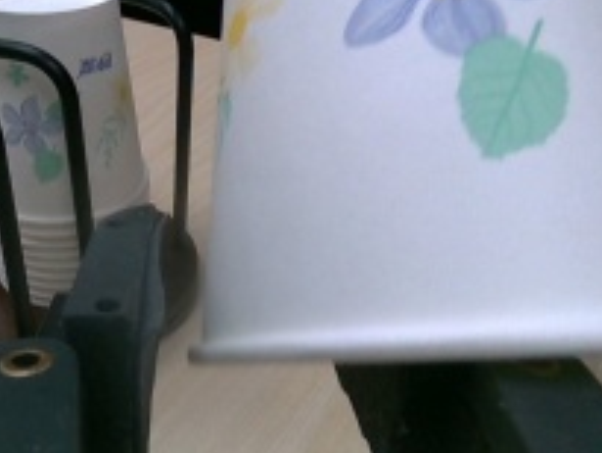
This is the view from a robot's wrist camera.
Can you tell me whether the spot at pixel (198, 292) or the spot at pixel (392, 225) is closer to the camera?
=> Should be the spot at pixel (392, 225).
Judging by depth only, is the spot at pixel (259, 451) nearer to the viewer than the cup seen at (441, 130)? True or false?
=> false
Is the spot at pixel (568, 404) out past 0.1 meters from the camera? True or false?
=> false
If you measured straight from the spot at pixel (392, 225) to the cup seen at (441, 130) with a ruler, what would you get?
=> It comes to 0.014 meters.
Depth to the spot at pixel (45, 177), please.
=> The camera is 0.228 meters from the spot at pixel (45, 177).
